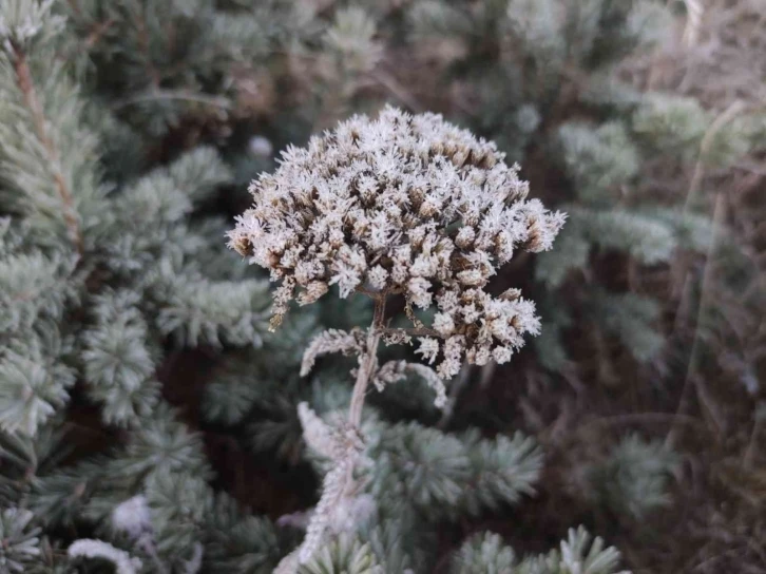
How far is the thin twig at pixel 700,318 from me, looking through this camera?
[A] 0.60 m [B] 0.28 m
-> [B]
If you measured straight from the thin twig at pixel 700,318 to the brown twig at pixel 46,145 with a ruler, what would you get?
[A] 0.40 m [B] 0.21 m [C] 0.77 m [D] 1.45 m
-> [B]
